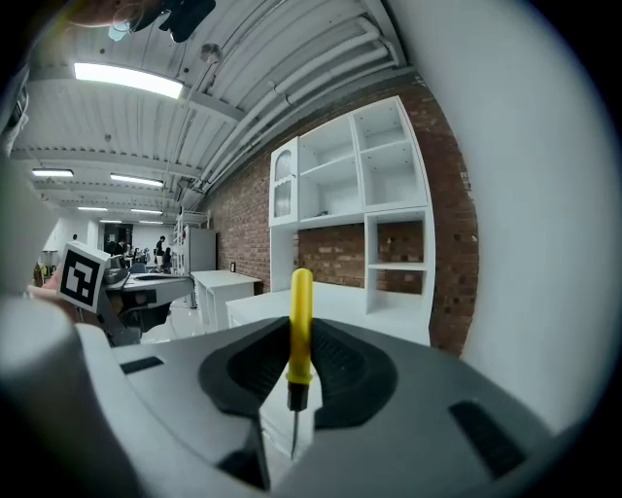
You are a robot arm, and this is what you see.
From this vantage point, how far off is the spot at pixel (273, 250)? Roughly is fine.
Approximately 113 cm.
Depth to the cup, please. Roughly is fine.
I can't find the cup in this picture.
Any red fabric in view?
No
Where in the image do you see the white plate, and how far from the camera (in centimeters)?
This image doesn't seem to have a white plate in it.
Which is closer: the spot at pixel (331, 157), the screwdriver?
The screwdriver is the nearer one.
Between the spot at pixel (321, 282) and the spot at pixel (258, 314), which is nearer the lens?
The spot at pixel (258, 314) is closer.
